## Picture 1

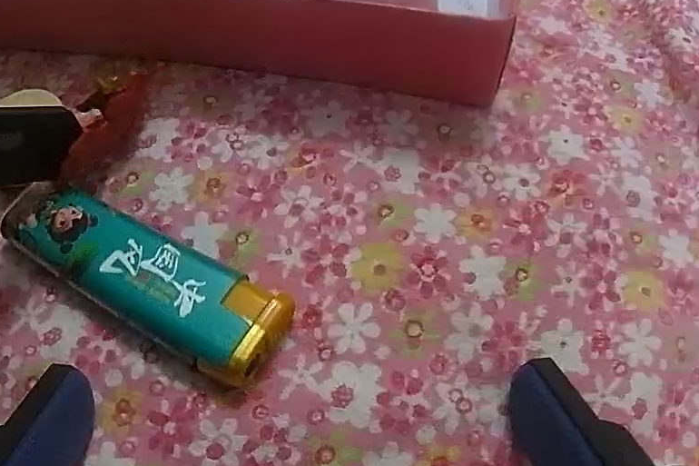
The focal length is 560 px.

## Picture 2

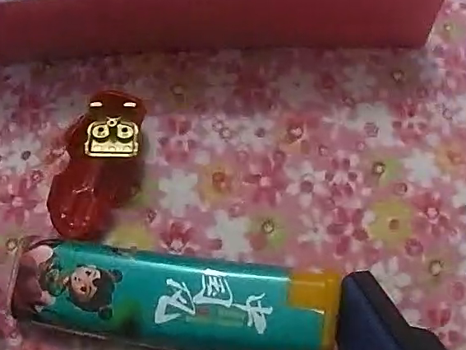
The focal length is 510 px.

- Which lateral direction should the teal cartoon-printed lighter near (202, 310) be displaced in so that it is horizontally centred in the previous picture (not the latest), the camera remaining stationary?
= right
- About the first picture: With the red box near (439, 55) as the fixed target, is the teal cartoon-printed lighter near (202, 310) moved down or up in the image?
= up
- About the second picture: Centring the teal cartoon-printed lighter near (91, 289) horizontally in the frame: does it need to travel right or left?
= right
